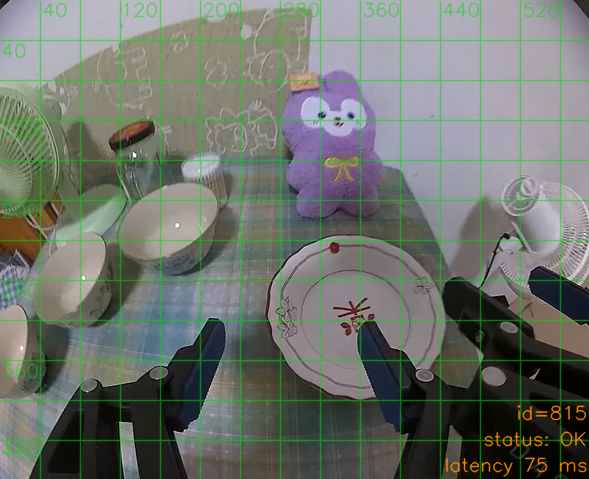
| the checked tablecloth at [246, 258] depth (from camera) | 0.304 metres. |
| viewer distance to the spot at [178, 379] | 0.069 metres. |
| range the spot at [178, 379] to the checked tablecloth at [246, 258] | 0.237 metres. |
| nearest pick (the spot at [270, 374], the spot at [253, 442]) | The spot at [253, 442]. |
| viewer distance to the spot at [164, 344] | 0.226 metres. |
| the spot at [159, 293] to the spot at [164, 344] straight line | 0.068 metres. |
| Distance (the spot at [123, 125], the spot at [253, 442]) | 0.527 metres. |
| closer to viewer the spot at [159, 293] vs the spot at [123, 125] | The spot at [159, 293]. |
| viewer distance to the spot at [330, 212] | 0.343 metres. |
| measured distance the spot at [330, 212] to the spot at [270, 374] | 0.219 metres. |
